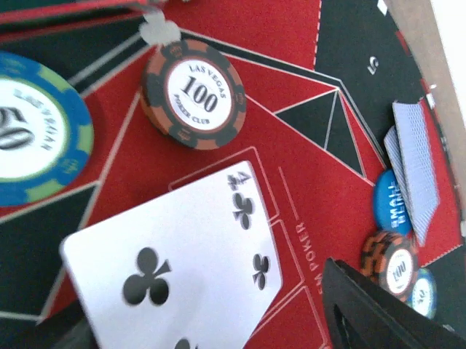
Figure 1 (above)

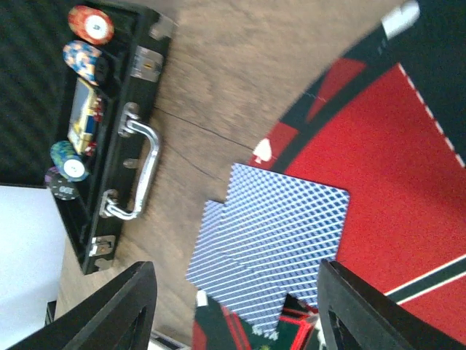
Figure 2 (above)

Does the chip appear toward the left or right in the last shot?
left
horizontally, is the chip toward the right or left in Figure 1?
left
